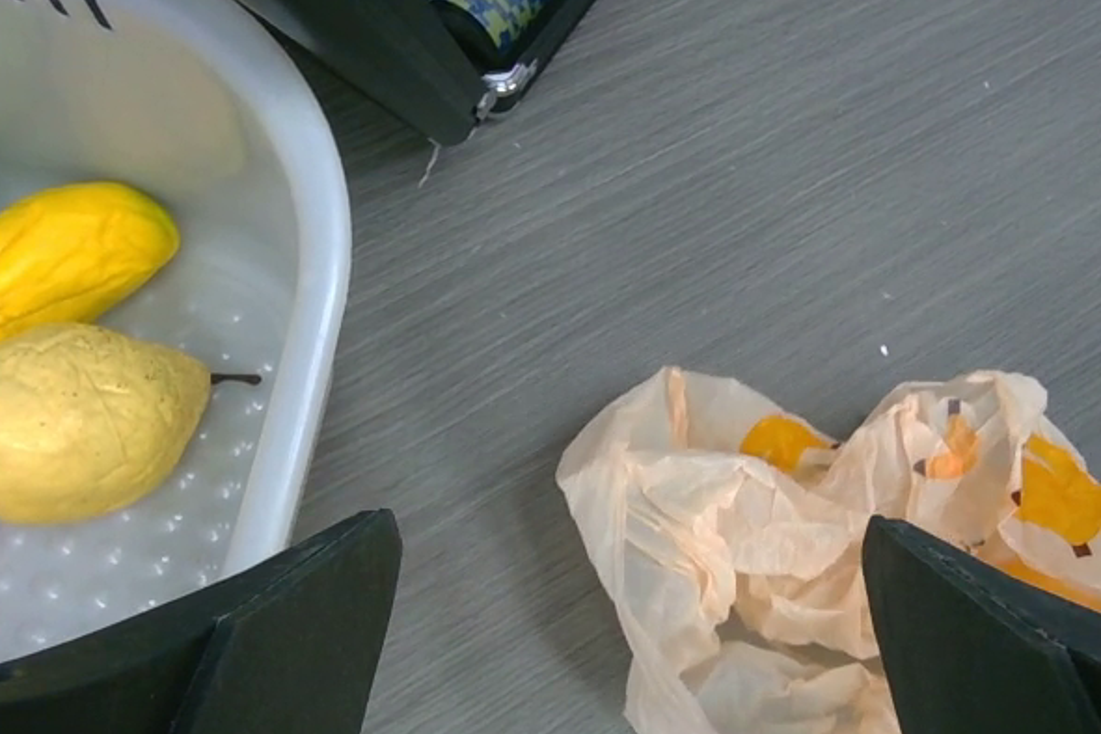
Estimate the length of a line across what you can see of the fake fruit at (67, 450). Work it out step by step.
Physical size ~ 7.0 cm
Edges: (67, 323), (67, 522)
Size in pixels = 522 - 323 = 199 px
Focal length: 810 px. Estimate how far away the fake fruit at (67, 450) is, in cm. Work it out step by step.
Depth = focal length * physical size / size in pixels = 810 * 7.0 / 199 = 28.5 cm
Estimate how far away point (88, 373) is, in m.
0.270
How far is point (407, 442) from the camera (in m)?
0.356
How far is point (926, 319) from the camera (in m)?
0.418
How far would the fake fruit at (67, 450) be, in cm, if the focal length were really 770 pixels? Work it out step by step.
Depth = focal length * physical size / size in pixels = 770 * 7.0 / 199 = 27.1 cm
